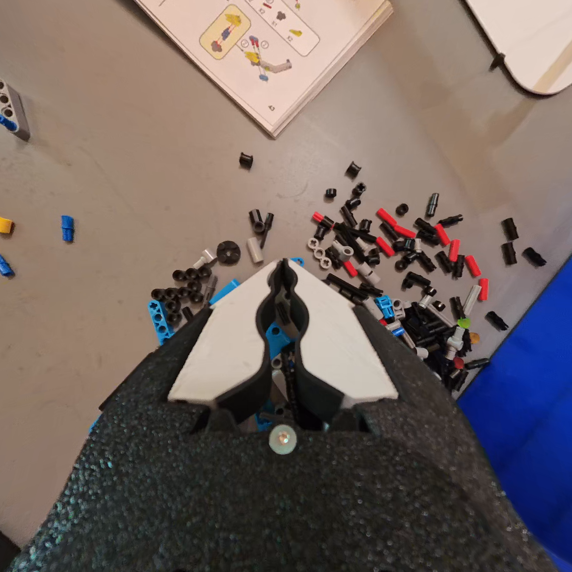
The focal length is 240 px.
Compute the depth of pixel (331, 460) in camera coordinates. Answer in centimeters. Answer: 4.8 cm.
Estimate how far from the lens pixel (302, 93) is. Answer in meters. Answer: Somewhere near 0.163 m.
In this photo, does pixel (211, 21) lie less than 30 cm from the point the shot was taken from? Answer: Yes.
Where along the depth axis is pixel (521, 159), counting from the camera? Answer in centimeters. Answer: Somewhere near 17.9 cm.
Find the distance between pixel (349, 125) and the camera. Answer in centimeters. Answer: 17.0 cm from the camera.
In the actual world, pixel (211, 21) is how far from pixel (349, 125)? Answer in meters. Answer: The distance is about 0.111 m.
